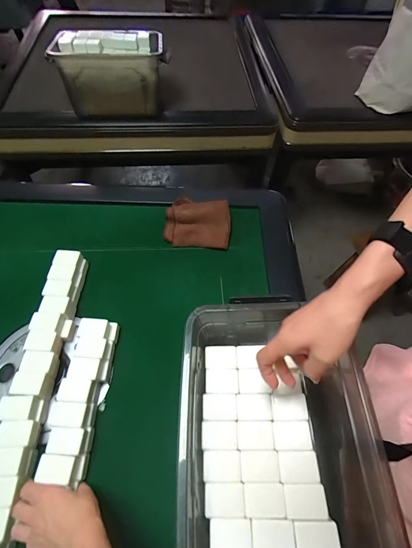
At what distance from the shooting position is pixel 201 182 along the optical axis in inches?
75.47

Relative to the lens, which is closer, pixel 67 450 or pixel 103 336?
pixel 67 450

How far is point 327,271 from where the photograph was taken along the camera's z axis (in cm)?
157.8

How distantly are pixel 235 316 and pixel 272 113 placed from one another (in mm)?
881

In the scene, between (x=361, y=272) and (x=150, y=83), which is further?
(x=150, y=83)

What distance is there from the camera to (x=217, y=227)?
697mm

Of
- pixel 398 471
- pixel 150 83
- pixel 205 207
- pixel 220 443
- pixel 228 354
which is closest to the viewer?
pixel 398 471

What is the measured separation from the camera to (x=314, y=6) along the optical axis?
1.923 metres

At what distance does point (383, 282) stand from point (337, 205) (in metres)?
1.820

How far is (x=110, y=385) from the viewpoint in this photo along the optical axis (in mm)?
540

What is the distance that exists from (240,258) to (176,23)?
144.7 centimetres

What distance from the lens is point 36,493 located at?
0.378 meters

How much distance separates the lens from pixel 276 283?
704mm

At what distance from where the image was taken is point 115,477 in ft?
1.495

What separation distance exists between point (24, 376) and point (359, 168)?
1953 millimetres

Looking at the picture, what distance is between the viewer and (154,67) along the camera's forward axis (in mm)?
836

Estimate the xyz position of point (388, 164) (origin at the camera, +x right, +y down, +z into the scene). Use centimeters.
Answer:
(106.6, -64.3, 173.7)

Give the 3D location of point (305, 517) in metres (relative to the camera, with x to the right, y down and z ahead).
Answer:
(0.119, 0.293, 0.356)

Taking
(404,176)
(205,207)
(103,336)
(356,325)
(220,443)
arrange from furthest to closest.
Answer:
(404,176)
(205,207)
(103,336)
(220,443)
(356,325)

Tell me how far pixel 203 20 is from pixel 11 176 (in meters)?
1.200

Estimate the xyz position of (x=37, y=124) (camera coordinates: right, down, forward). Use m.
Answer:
(-0.518, -0.462, 0.915)

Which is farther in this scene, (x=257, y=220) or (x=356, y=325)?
(x=257, y=220)

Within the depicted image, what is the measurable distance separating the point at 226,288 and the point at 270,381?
0.337 metres
